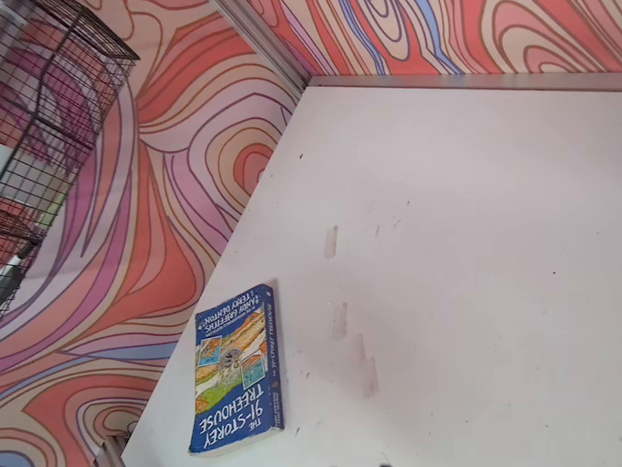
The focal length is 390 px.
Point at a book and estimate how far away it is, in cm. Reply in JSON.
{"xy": [238, 395], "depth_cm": 52.2}
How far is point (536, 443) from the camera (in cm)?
34.1
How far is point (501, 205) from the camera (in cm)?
44.0
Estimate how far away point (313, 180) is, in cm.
64.2
